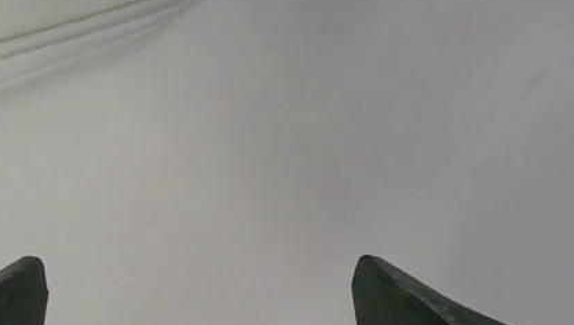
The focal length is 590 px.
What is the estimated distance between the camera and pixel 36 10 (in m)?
0.26

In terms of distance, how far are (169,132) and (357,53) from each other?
0.350ft

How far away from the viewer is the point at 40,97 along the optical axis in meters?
0.26

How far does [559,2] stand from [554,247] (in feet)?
0.47

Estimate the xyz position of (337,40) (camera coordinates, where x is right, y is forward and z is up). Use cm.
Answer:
(2.4, 31.3, 6.2)

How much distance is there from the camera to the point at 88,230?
27.3 centimetres

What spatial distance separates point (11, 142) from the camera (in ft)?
0.84

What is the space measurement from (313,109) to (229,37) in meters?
0.06

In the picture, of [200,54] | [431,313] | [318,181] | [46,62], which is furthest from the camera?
[318,181]

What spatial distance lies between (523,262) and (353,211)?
0.12m

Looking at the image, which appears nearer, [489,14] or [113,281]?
[113,281]

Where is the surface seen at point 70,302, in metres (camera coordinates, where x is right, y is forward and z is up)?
(-0.105, 0.272, -0.068)

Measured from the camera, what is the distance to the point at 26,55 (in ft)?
0.84

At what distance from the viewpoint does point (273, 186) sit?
0.31 meters

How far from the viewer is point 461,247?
0.35 metres

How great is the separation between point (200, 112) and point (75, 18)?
0.07 meters

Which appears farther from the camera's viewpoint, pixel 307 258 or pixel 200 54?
pixel 307 258

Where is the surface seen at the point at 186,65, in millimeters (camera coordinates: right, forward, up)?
(-49, 285, 47)

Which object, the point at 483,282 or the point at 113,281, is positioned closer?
the point at 113,281

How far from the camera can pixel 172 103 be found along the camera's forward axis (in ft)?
0.93

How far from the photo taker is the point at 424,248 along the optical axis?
34.3 cm

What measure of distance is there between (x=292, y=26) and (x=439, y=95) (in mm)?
92

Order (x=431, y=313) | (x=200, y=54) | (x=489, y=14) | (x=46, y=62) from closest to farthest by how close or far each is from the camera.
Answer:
(x=431, y=313) < (x=46, y=62) < (x=200, y=54) < (x=489, y=14)
